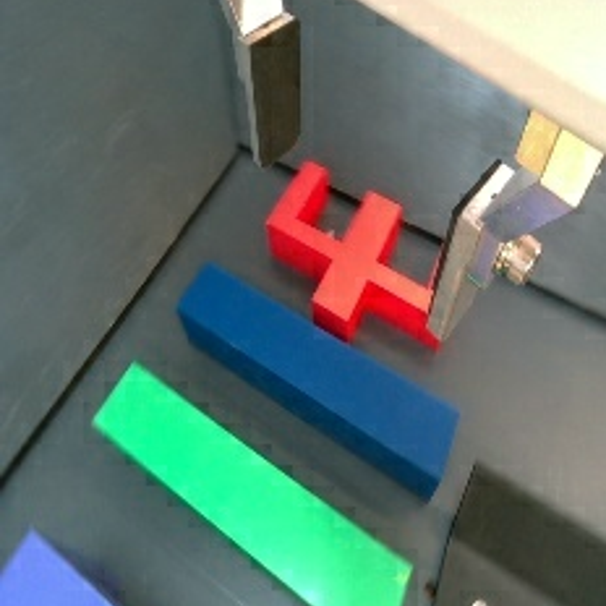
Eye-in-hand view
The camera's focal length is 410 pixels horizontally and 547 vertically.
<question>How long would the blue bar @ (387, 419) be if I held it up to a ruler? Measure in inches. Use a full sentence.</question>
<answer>At full length, the blue bar @ (387, 419) measures close to 7.7 inches.</answer>
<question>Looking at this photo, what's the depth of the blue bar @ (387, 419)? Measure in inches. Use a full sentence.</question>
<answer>From where the picture was taken, the blue bar @ (387, 419) is about 10.0 inches away.</answer>
